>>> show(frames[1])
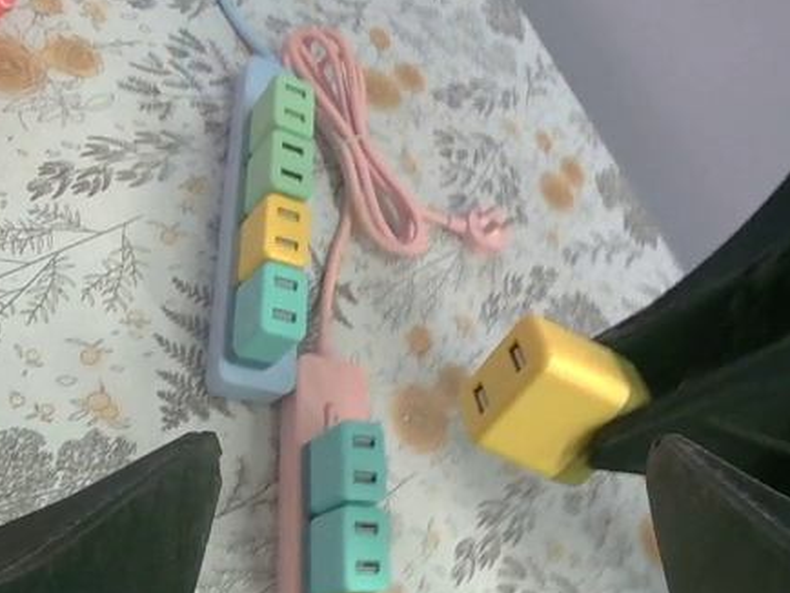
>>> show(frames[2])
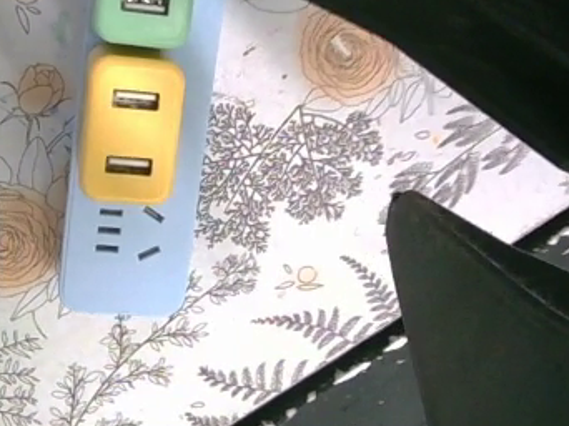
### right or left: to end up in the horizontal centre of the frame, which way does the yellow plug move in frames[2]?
Right.

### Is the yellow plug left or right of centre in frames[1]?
Right.

